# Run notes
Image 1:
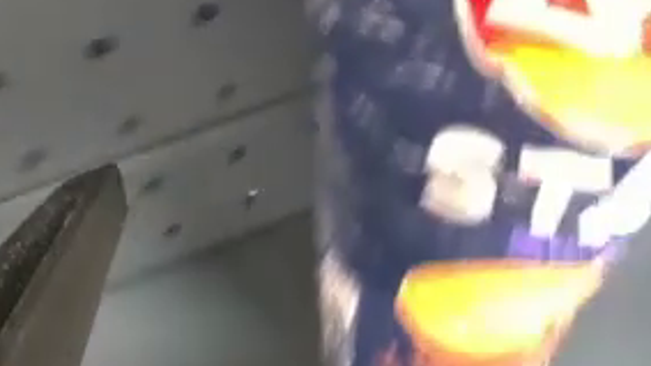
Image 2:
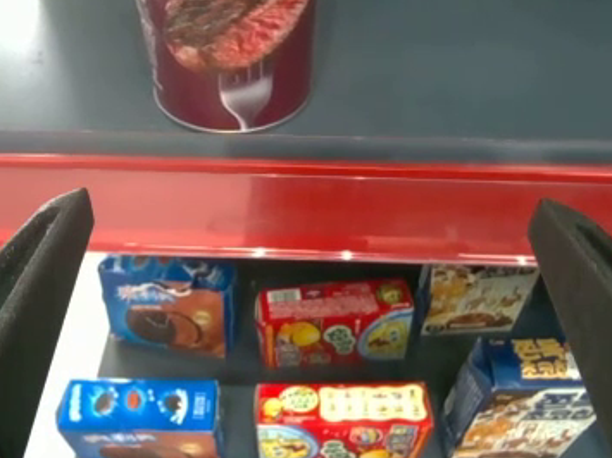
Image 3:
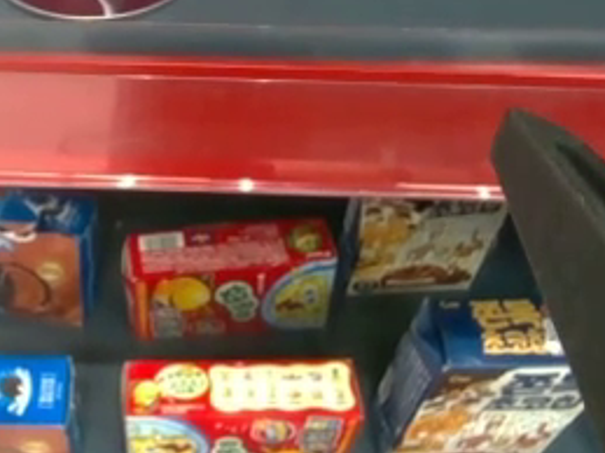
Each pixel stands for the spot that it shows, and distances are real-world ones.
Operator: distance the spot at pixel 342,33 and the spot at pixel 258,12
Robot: approximately 24 mm
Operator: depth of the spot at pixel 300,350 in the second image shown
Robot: approximately 533 mm
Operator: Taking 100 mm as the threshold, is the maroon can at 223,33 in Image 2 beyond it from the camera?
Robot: yes
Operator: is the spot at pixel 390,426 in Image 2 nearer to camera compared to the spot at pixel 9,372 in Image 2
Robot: no
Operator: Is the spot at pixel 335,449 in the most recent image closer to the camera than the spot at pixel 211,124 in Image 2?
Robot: no
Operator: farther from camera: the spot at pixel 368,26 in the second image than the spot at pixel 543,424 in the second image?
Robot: no
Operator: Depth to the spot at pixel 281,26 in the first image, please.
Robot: approximately 184 mm
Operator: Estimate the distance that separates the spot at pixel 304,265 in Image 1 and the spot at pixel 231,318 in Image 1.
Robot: approximately 28 mm
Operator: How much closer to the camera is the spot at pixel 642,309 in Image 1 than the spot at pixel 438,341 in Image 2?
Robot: 351 mm
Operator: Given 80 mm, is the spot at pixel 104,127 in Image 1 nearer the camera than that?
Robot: no
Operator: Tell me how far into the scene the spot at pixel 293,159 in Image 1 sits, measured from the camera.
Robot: approximately 224 mm
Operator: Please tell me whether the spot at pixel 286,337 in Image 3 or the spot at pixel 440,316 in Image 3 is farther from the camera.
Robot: the spot at pixel 286,337 in Image 3
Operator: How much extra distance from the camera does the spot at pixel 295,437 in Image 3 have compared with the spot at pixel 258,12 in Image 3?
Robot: approximately 269 mm
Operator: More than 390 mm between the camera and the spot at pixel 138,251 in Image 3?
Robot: yes
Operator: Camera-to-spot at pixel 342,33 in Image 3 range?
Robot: approximately 213 mm
